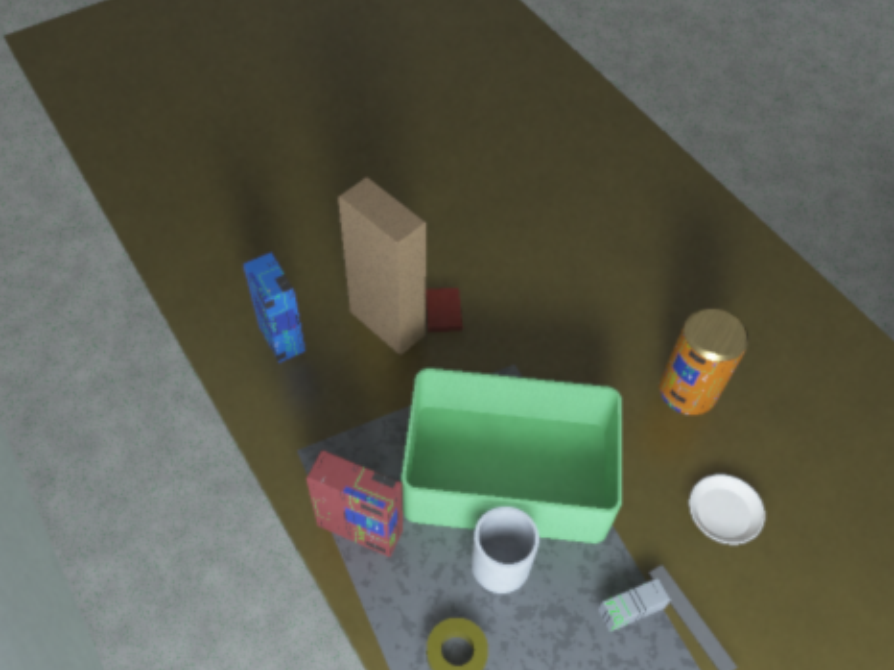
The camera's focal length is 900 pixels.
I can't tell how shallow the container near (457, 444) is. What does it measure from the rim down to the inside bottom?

7.7 centimeters

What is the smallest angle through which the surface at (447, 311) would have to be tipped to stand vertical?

90 degrees

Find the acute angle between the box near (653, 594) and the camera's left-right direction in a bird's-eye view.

23 degrees

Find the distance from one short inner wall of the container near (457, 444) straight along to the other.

20.8 centimeters

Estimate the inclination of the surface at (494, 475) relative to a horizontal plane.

0 degrees

